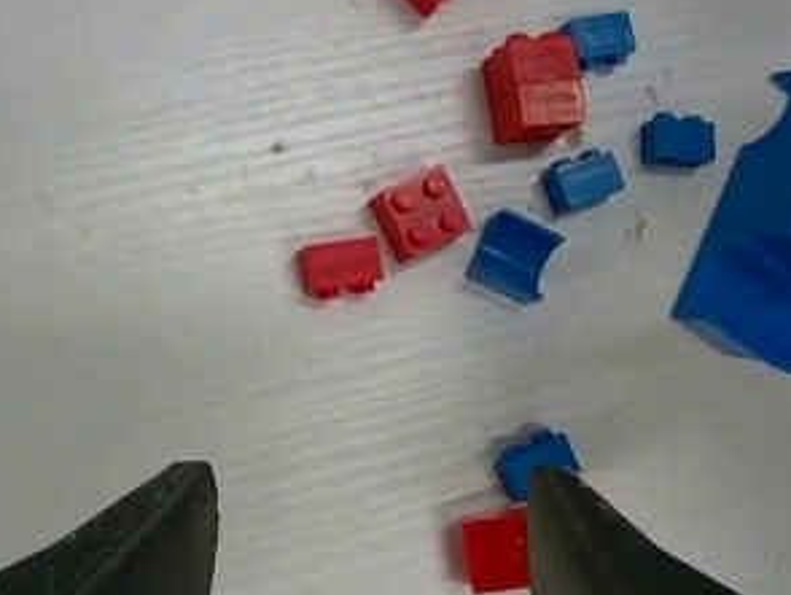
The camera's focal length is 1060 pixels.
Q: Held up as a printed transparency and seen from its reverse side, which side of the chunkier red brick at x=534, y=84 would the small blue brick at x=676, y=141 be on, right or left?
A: left
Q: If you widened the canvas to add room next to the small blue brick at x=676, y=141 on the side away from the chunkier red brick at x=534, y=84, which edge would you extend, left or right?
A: right
